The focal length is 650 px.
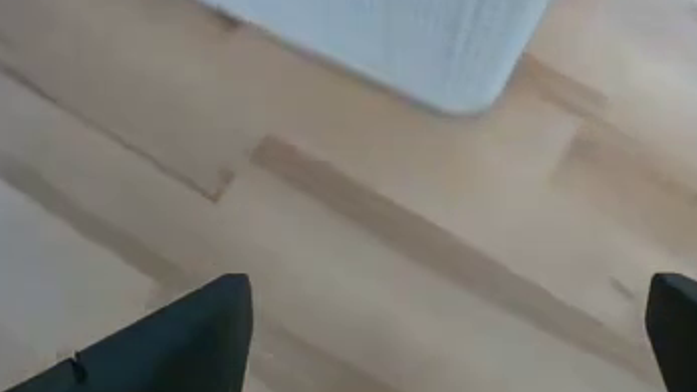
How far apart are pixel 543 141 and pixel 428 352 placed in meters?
0.11

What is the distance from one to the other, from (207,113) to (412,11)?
0.433 ft

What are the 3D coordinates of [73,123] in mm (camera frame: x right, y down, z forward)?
(-133, -35, 330)

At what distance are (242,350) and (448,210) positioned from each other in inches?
8.26

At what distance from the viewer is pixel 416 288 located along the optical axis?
0.29m

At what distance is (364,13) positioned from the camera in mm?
254

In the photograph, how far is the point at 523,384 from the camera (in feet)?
0.91

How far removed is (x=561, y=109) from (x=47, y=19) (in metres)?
0.26

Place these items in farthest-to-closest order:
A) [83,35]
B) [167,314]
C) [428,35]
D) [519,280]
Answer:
[83,35], [519,280], [428,35], [167,314]

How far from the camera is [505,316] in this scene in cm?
28.5

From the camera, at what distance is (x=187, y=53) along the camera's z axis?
336 mm

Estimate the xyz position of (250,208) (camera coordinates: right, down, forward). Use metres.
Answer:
(-0.045, 0.006, 0.310)

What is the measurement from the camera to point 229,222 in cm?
30.8

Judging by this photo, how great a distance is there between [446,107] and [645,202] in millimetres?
104

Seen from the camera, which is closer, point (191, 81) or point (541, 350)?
point (541, 350)

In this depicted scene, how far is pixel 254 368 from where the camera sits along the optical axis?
28.8 centimetres

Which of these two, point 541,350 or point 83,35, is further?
point 83,35

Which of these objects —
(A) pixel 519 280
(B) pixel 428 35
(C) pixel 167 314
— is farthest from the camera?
(A) pixel 519 280

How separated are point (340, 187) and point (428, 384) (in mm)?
98

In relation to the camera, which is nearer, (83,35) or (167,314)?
(167,314)

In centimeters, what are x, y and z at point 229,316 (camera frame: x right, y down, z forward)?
(-1.7, 1.7, 9.5)

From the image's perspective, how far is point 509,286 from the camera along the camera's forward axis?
0.29 meters

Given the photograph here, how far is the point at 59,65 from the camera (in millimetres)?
340
